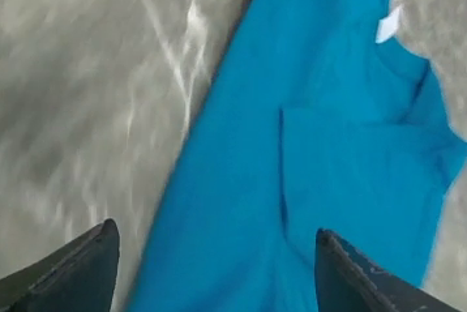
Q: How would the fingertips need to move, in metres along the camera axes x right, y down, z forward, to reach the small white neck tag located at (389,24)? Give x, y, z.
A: (0.122, -0.133, 0.235)
